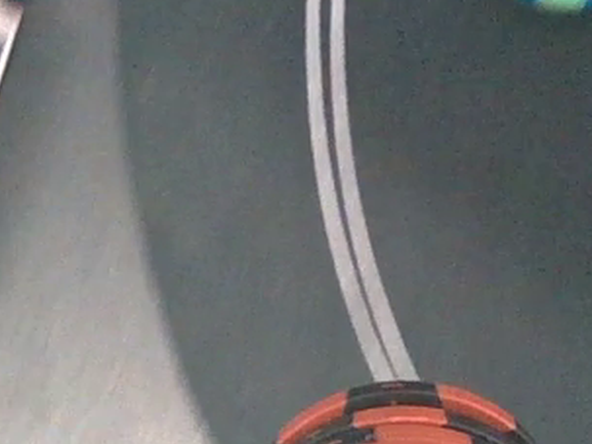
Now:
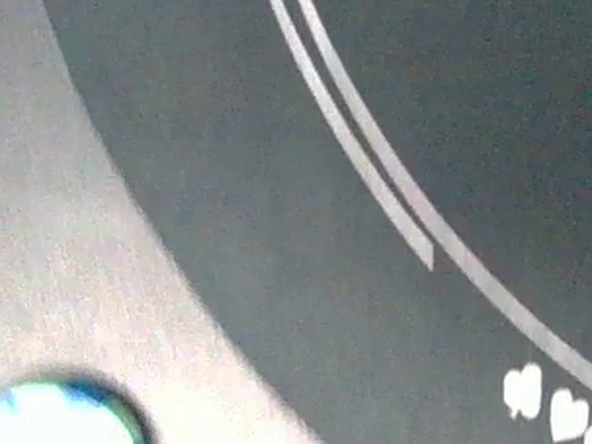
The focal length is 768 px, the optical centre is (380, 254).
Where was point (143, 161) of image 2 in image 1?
[234, 442]
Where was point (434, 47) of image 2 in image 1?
[488, 362]
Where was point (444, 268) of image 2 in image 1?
out of view
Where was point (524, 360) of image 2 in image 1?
out of view
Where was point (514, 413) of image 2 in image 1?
out of view
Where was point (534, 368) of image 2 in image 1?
out of view
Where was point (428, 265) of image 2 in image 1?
out of view
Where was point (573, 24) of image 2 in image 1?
out of view
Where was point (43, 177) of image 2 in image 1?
out of view
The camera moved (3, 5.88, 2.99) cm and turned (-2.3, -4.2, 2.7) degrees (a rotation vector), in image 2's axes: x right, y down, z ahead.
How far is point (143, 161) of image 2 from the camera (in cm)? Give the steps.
Same point in image 1: (234, 442)
Lens distortion: small
Without the rotation = (234, 442) rotated by (2.3, 4.2, -2.7) degrees = (301, 413)
Disparity in y = 413 - 161 = 252 px
Pixels from centre = 413 - 254 = 159 px
Depth = (focal length × move down - pixels from centre × move ahead) / disparity = (768 × 5.88 - 159 × 2.99) / 252 = (4515.84 - 475.41) / 252 = 4040.43 / 252 = 16.0 cm
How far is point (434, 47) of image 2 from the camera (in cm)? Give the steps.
Same point in image 1: (488, 362)
Lens distortion: small
Without the rotation = (488, 362) rotated by (2.3, 4.2, -2.7) degrees = (550, 325)
Disparity in y = 325 - 47 = 278 px
Pixels from centre = 325 - 254 = 71 px
Depth = (focal length × move down - pixels from centre × move ahead) / disparity = (768 × 5.88 - 71 × 2.99) / 278 = (4515.84 - 212.29) / 278 = 4303.55 / 278 = 15.5 cm
